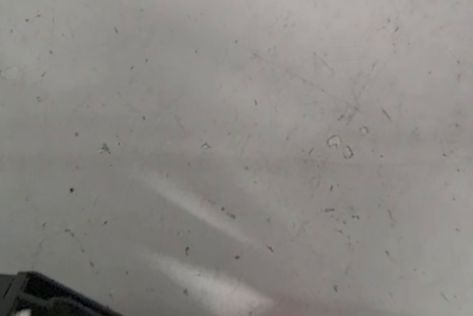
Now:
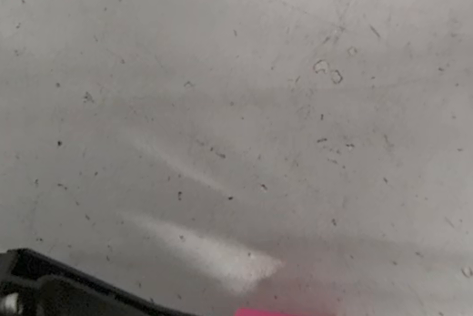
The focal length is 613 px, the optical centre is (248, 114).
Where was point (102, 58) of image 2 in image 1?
[123, 113]
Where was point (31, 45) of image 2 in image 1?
[54, 93]
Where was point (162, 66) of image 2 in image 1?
[182, 126]
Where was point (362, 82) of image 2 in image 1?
[371, 159]
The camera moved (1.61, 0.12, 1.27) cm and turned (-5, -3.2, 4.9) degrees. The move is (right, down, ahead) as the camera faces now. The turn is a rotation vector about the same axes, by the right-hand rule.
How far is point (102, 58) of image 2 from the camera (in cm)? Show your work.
Same point in image 1: (123, 113)
Lens distortion: small
Without the rotation = (123, 113) rotated by (5, 3.2, -4.9) degrees = (156, 69)
Parallax in x = 156 - 102 = 54 px
Pixels from centre = 156 - 248 = -92 px
Depth = (focal length * move right - pixels from centre * move ahead) / parallax = (613 * 1.61 - (-92) * 1.27) / 54 = (986.93 - (-116.84)) / 54 = 1103.77 / 54 = 20.4 cm
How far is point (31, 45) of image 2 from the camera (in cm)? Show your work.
Same point in image 1: (54, 93)
Lens distortion: small
Without the rotation = (54, 93) rotated by (5, 3.2, -4.9) degrees = (87, 55)
Parallax in x = 87 - 31 = 56 px
Pixels from centre = 87 - 248 = -161 px
Depth = (focal length * move right - pixels from centre * move ahead) / parallax = (613 * 1.61 - (-161) * 1.27) / 56 = (986.93 - (-204.47)) / 56 = 1191.4 / 56 = 21.3 cm
